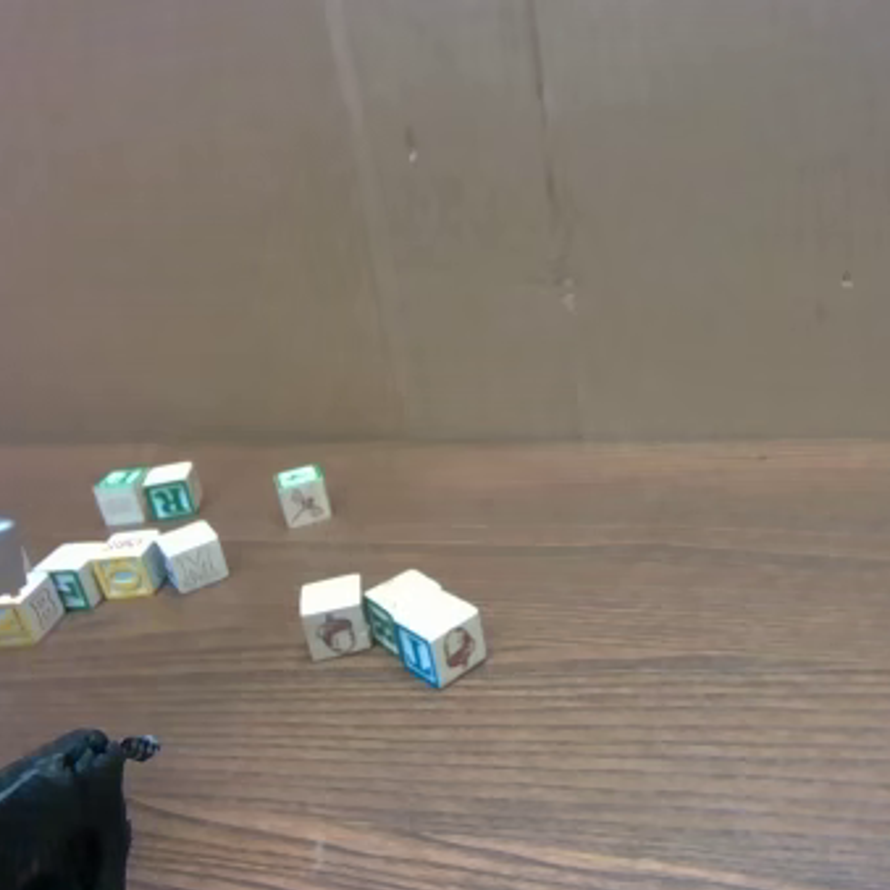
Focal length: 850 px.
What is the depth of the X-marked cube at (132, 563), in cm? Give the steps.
Actual span ≈ 3.8 cm
Endpoints: (96, 569), (161, 560)
Span in pixels = √((161 − 96)² + (569 − 560)²) = 66 px
Depth = focal length × actual span ÷ span in pixels = 850 × 3.8 ÷ 66 = 48.9 cm
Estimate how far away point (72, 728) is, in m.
0.409
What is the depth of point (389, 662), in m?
0.429
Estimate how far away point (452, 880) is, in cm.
30.7
